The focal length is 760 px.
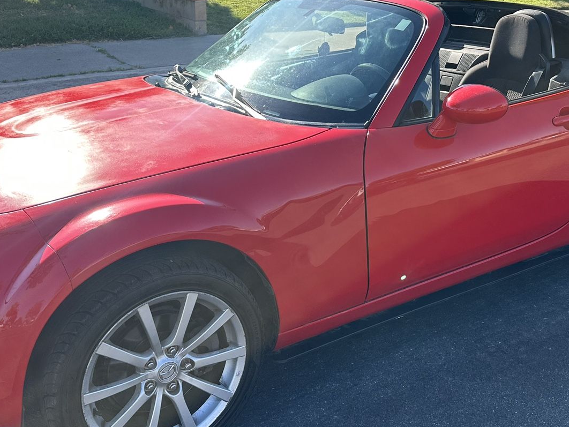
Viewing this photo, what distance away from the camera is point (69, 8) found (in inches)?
424

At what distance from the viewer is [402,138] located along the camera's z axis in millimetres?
2964

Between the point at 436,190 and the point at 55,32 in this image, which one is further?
the point at 55,32

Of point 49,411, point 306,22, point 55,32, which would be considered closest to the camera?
point 49,411

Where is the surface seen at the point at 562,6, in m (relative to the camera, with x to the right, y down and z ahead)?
(4.49, -3.34, 11.87)

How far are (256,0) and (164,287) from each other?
10053mm

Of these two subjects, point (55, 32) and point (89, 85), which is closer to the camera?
point (89, 85)

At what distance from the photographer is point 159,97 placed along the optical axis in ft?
11.1

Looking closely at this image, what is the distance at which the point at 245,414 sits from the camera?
297 cm

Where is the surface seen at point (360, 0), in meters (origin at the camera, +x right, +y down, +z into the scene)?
(0.36, -1.01, 3.54)

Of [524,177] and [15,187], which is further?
[524,177]

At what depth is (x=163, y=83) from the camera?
3616mm

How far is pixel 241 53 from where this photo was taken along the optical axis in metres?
3.52

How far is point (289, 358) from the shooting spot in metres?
3.07

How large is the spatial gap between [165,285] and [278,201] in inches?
19.7

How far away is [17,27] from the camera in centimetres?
941

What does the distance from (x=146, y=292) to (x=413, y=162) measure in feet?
3.86

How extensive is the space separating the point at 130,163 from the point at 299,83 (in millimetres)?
902

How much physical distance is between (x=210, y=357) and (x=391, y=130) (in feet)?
3.60

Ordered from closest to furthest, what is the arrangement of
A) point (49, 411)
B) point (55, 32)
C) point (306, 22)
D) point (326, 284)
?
point (49, 411) → point (326, 284) → point (306, 22) → point (55, 32)

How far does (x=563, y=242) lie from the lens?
12.4ft

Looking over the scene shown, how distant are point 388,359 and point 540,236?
3.24 ft

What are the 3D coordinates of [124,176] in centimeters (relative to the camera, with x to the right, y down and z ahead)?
(-53, -13, 257)
